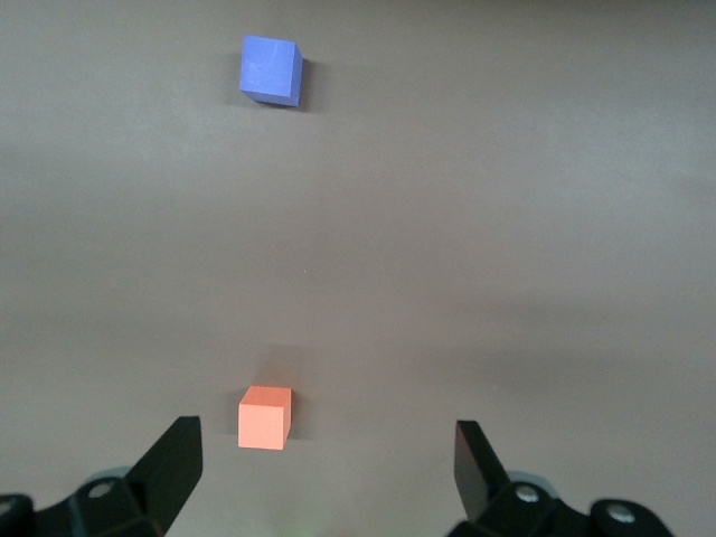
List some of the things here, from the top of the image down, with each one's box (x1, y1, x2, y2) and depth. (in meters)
- blue cube: [239, 36, 303, 106]; 0.490 m
- orange cube: [238, 386, 292, 450]; 0.572 m

